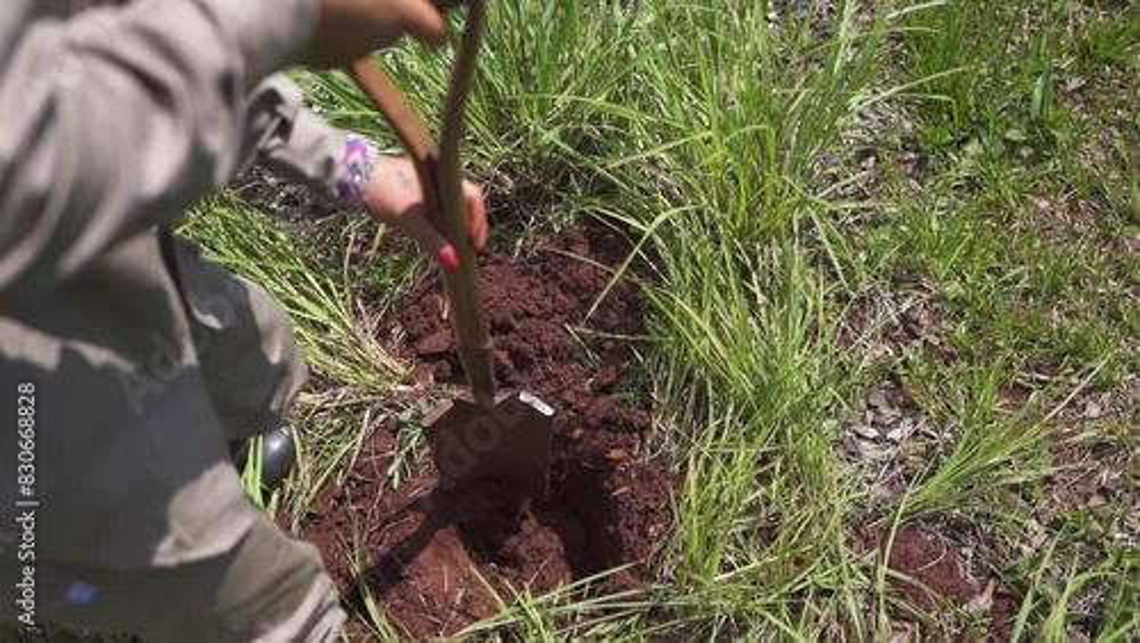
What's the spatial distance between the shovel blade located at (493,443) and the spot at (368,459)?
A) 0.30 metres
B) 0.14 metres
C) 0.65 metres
A) 0.30 metres
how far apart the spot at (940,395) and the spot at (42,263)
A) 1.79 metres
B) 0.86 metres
A) 1.79 metres
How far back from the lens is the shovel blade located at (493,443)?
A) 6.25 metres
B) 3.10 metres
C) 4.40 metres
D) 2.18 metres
B) 3.10 metres
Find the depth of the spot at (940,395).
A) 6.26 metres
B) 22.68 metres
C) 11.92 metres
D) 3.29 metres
D) 3.29 metres
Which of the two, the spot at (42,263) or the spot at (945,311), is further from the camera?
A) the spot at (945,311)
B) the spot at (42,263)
A) the spot at (945,311)
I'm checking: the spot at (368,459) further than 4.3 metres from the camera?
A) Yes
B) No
B) No
